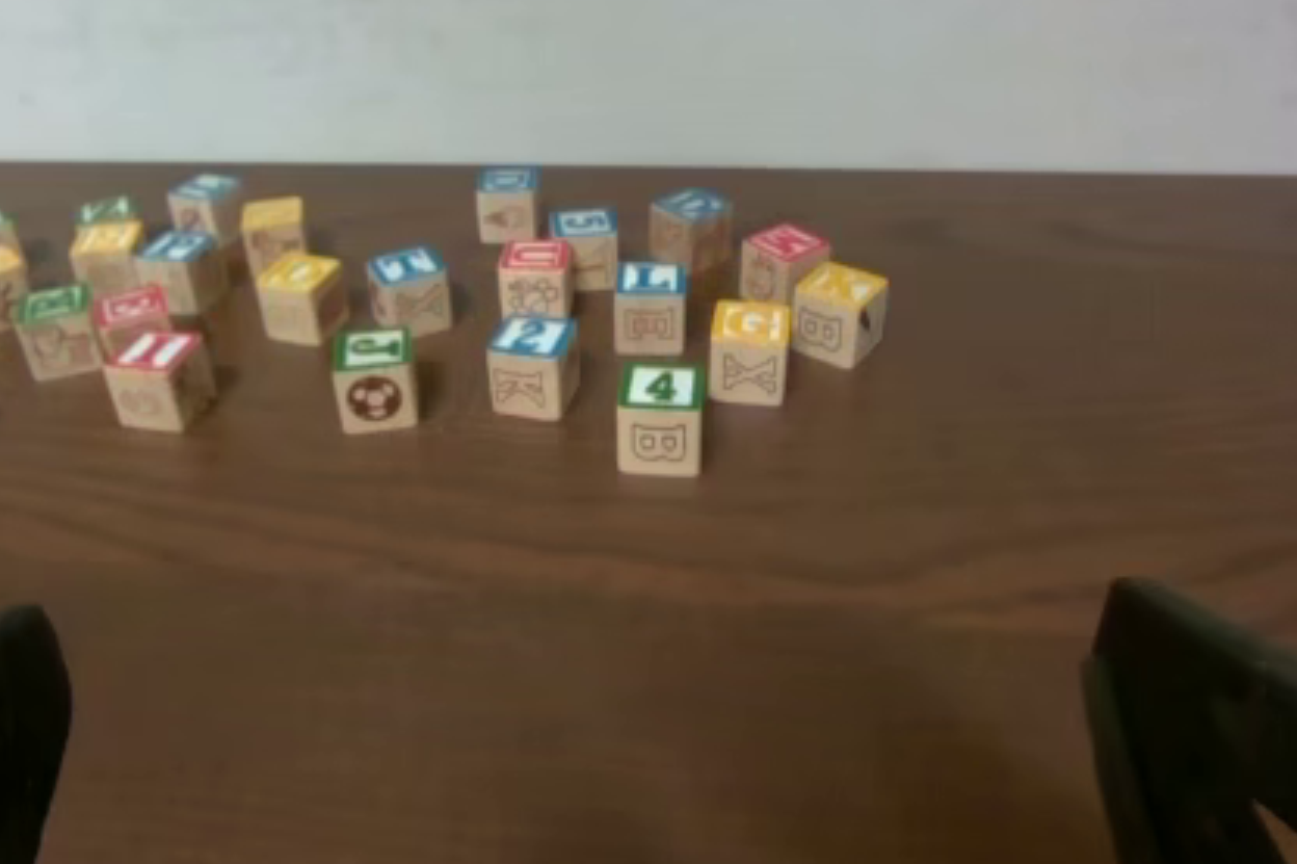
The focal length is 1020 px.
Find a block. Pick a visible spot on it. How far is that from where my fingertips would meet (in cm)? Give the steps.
Where the fingertips would meet: pixel (555, 691), depth ~ 9.5 cm
Block: pixel (840, 294), depth ~ 42.0 cm
Ahead = object depth - fingertip depth = 42.0 - 9.5 = 32.5 cm
Right of the fingertips ~ 11.8 cm
Down from the fingertips ~ -4.5 cm
Straight-line distance = sqrt(ahead**2 + right**2 + down**2) = sqrt(32.5**2 + 11.8**2 + (-4.5)**2) = 34.9 cm
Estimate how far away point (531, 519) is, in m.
0.358
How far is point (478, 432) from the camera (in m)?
0.405
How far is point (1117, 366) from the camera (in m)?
0.423
